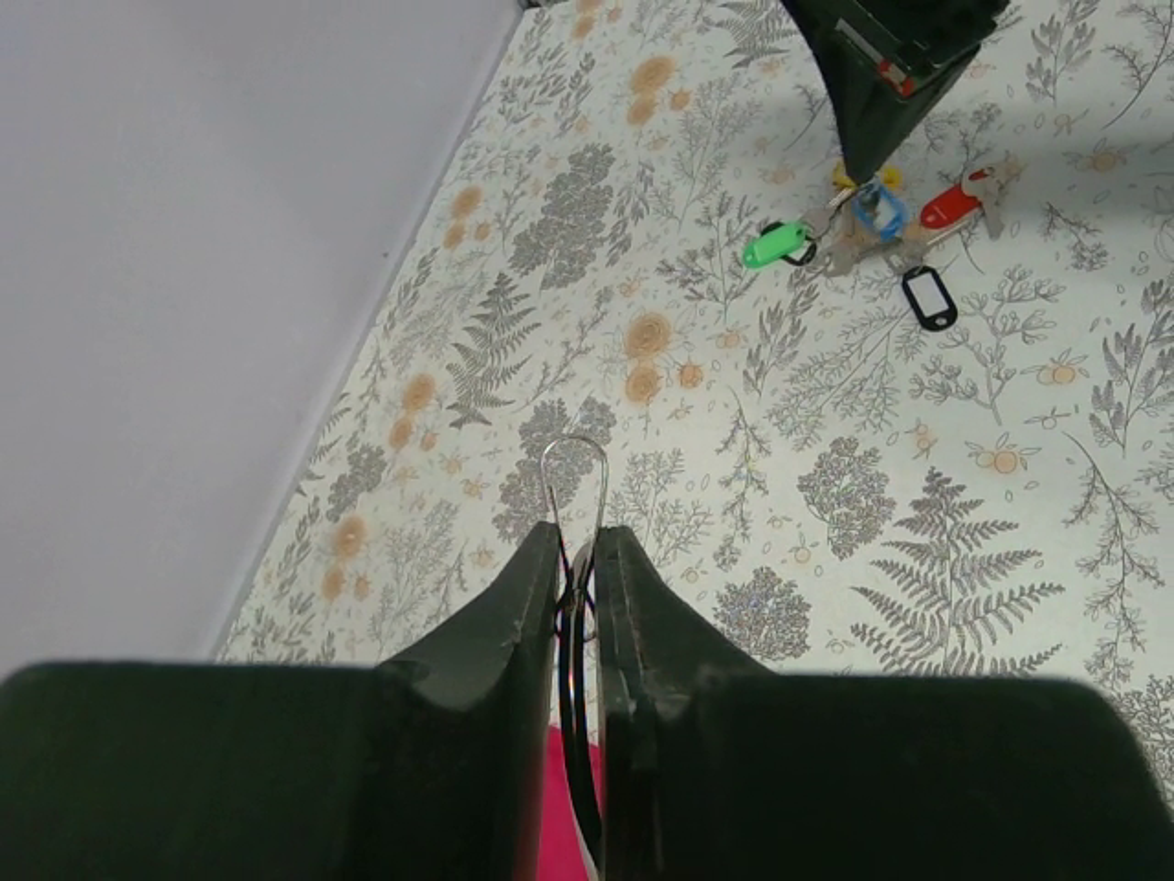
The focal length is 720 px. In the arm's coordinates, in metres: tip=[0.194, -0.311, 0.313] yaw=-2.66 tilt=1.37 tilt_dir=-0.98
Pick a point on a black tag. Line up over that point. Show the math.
Black tag: pixel (927, 294)
Where the gripper would land: (852, 700)
Gap right in the image ≈ 0.086 m
Gap up in the image ≈ 0.233 m
Image right, in the arm's axes = (cos(yaw), sin(yaw)) = (cos(-2.66), sin(-2.66)) = (-0.886, -0.463)
Image up, in the arm's axes = (-sin(yaw), cos(yaw)) = (0.463, -0.886)
Move = gap right · image right + gap up · image up = 0.086 · (-0.886, -0.463) + 0.233 · (0.463, -0.886) = (0.032, -0.246) m
Goal = tip + move = (0.194, -0.311) + (0.032, -0.246) = (0.226, -0.557) m
Length of the move = √(0.032² + (-0.246)²) = 0.248 m
Lined up before moving (within 0.02 m)? 0.248 ≥ 0.02, so no
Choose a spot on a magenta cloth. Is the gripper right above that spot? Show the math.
Magenta cloth: pixel (564, 854)
Where the gripper would land: (852, 700)
Gap right in the image ≈ -0.176 m
Gap up in the image ≈ -0.077 m
Image right, in the arm's axes = (cos(yaw), sin(yaw)) = (cos(-2.66), sin(-2.66)) = (-0.886, -0.463)
Image up, in the arm's axes = (-sin(yaw), cos(yaw)) = (0.463, -0.886)
Move = gap right · image right + gap up · image up = -0.176 · (-0.886, -0.463) + (-0.077) · (0.463, -0.886) = (0.120, 0.150) m
Goal = tip + move = (0.194, -0.311) + (0.120, 0.150) = (0.314, -0.161) m
Length of the move = √(0.120² + 0.150²) = 0.192 m
Lined up (within 0.02 m)? 0.192 ≥ 0.02, so no
